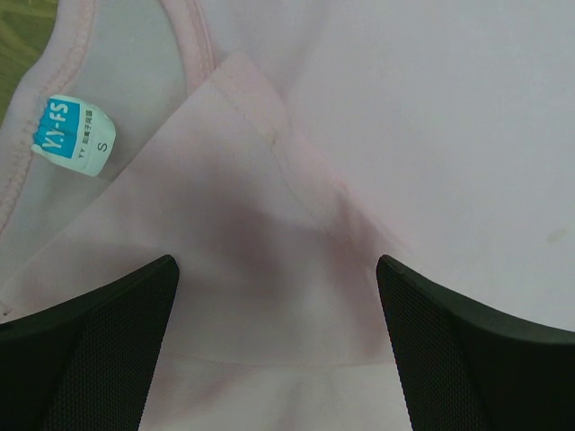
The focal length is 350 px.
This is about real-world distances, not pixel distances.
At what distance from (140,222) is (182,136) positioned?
1.59 inches

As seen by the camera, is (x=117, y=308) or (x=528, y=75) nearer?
(x=117, y=308)

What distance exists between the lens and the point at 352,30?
163mm

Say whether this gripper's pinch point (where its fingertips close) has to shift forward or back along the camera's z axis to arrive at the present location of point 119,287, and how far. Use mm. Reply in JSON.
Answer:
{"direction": "back", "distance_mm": 43}

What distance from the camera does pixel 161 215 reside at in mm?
151

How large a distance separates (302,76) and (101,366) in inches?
5.34

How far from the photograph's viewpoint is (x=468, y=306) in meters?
0.09

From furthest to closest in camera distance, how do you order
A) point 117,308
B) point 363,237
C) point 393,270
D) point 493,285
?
point 493,285, point 363,237, point 393,270, point 117,308

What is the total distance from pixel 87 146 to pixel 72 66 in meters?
0.03

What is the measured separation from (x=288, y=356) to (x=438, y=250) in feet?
0.32

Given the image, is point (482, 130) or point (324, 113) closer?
point (324, 113)

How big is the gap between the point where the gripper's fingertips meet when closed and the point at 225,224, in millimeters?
29

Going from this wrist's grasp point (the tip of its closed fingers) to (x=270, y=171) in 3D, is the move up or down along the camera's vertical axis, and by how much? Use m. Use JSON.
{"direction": "up", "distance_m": 0.041}

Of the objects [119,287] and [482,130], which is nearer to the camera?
[119,287]

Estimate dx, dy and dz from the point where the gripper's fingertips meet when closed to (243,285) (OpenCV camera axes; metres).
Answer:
(-0.015, 0.012, 0.015)

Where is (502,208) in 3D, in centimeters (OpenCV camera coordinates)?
(12.2, -0.6, 20.0)

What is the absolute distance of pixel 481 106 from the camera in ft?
0.61

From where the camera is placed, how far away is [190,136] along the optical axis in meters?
0.15

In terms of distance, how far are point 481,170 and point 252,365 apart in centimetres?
16.0

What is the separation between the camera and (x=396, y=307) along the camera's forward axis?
0.12 meters

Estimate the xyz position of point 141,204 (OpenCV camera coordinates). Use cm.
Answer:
(-6.3, -0.7, 14.8)

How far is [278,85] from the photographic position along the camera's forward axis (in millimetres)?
157

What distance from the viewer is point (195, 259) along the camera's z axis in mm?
157

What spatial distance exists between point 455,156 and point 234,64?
12.2cm

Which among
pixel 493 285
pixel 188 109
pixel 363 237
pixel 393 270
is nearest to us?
pixel 393 270

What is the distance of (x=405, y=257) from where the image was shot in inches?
7.33

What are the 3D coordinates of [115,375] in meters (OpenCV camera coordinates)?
(-0.049, 0.044, 0.098)
